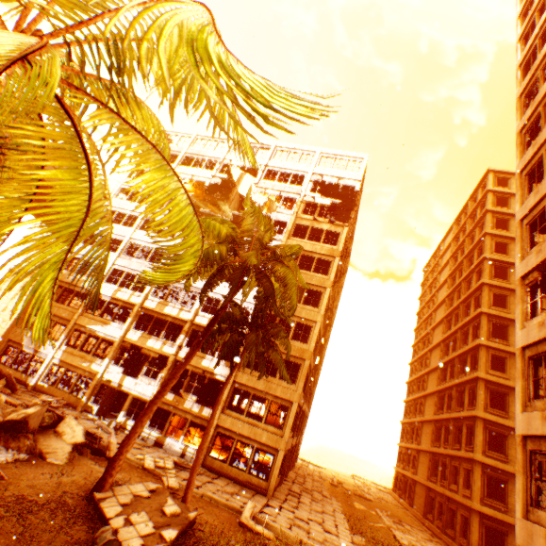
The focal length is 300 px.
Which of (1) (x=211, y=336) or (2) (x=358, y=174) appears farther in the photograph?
(2) (x=358, y=174)

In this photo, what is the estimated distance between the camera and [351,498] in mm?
27601

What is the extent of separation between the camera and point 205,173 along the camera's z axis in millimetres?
32405

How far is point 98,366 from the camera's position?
24092 millimetres

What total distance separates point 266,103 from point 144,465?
18922mm

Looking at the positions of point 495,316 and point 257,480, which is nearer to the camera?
point 257,480

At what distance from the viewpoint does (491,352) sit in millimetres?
25953

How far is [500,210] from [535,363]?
27.5 metres

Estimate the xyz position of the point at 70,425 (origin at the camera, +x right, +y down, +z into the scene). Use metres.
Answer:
(-8.78, 6.59, 13.33)

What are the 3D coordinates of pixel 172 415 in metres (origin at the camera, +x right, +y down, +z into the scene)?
(-7.19, 10.11, 21.82)

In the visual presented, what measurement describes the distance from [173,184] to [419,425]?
43.0 m

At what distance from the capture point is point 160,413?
33.5 m

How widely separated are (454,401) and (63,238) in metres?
34.5

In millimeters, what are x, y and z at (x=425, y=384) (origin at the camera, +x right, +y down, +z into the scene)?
(19684, 14225, 38803)

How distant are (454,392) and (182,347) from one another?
85.1 feet

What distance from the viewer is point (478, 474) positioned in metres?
22.4

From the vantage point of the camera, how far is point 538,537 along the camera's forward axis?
8219 millimetres

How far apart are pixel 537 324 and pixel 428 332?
35913 millimetres

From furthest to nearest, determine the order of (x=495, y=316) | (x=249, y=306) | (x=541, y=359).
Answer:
(x=495, y=316) → (x=249, y=306) → (x=541, y=359)

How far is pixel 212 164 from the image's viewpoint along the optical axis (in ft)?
115

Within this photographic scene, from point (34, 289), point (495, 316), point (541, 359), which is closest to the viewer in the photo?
point (34, 289)

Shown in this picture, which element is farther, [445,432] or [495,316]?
[445,432]

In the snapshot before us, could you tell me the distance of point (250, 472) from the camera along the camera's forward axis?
19.6 m
